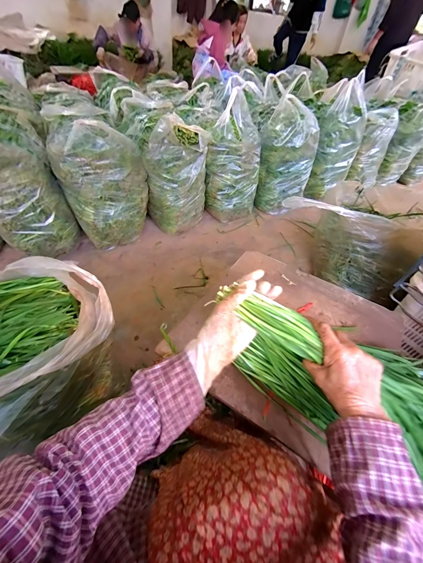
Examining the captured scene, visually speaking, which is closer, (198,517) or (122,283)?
(198,517)

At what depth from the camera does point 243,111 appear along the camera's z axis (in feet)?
3.75

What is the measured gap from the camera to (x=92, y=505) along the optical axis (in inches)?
10.01

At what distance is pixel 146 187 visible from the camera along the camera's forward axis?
3.782 ft

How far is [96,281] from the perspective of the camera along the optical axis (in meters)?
0.51

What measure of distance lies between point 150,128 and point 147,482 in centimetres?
118.7

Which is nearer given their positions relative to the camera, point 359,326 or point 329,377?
point 329,377

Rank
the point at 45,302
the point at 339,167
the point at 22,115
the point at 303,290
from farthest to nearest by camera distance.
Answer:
the point at 339,167 → the point at 22,115 → the point at 303,290 → the point at 45,302

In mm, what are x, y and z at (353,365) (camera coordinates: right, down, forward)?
(186, 110, 319)

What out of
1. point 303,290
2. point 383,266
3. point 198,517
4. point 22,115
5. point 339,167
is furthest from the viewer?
point 339,167

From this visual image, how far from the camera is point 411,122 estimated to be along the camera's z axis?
152.3 cm

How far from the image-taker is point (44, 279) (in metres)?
0.61

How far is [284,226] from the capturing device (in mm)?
1468

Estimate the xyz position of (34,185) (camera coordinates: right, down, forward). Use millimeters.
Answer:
(-672, -364, 925)

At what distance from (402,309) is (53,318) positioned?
0.99m

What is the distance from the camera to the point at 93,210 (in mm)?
1057

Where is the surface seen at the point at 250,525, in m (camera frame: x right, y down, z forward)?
(0.046, 0.291, 0.290)

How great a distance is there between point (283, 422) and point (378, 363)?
0.19 metres

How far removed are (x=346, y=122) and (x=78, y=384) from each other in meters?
1.67

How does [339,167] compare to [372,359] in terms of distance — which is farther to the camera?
[339,167]

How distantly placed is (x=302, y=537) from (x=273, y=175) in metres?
1.42

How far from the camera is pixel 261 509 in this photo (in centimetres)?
29.0

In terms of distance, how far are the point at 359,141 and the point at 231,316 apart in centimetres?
156.7
